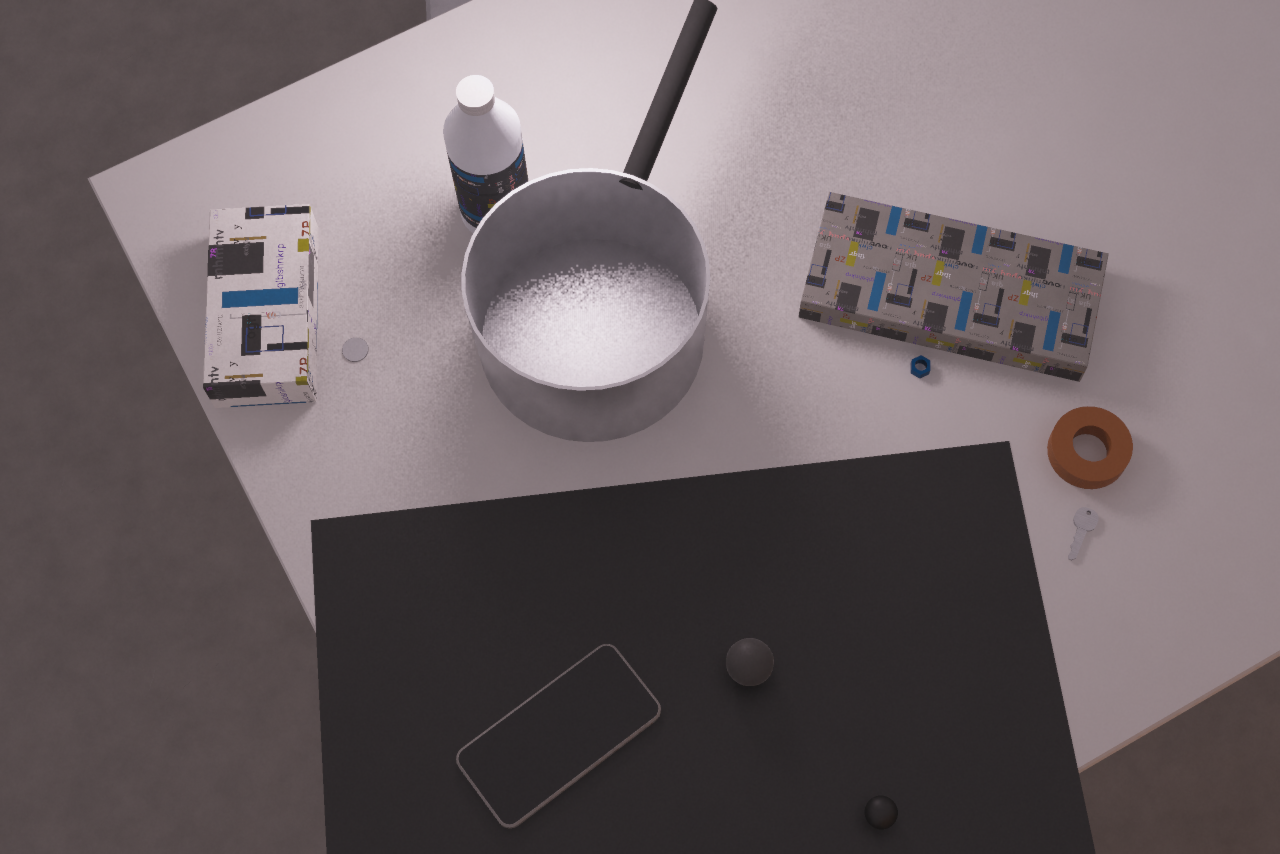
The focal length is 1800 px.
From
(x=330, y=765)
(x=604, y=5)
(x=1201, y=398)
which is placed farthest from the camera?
(x=604, y=5)

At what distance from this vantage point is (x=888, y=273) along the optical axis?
1.534m

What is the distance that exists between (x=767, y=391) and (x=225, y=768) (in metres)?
1.148

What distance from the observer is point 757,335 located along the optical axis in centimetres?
154.9

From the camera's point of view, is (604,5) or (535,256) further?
(604,5)

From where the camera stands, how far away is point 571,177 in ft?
4.885

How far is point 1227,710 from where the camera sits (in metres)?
2.356

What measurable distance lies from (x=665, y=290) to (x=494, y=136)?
211 millimetres

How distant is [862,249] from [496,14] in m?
0.422

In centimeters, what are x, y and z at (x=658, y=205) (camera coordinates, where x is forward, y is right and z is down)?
(149.3, 1.5, -18.4)

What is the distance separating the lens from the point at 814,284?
1.531 metres

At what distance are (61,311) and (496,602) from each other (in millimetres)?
1390

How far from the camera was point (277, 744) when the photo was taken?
2360 millimetres

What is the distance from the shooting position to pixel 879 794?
1397 millimetres

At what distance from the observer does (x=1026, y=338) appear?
150.8 cm

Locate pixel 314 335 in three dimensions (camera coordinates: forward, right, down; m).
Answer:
(1.542, -0.279, -0.078)

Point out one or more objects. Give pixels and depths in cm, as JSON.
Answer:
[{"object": "bottle", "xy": [483, 149], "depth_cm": 146.0}, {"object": "coin", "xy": [355, 349], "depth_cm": 154.8}]

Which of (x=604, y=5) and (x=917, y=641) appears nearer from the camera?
(x=917, y=641)
